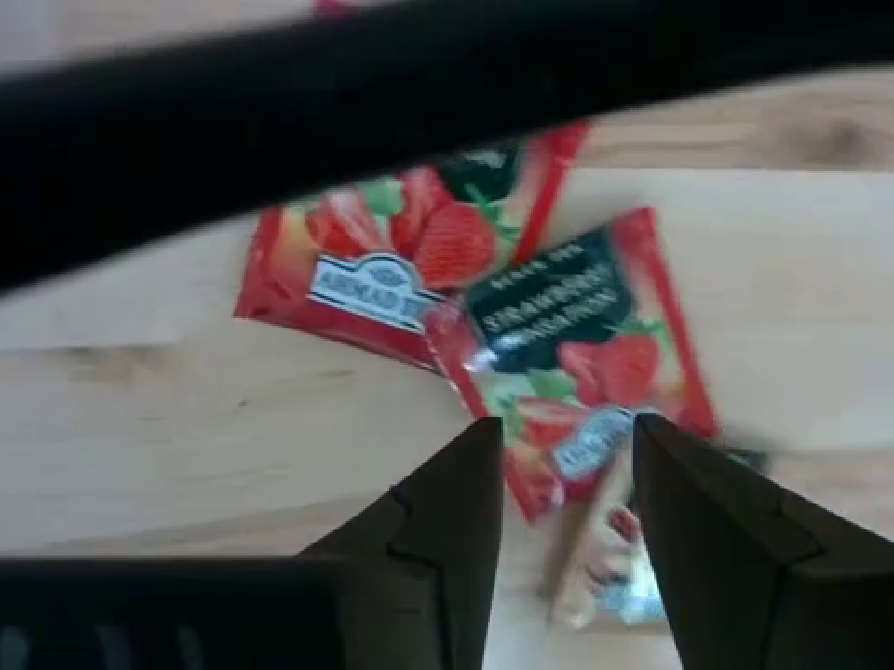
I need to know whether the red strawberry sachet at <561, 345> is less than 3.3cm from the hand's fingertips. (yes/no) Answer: no
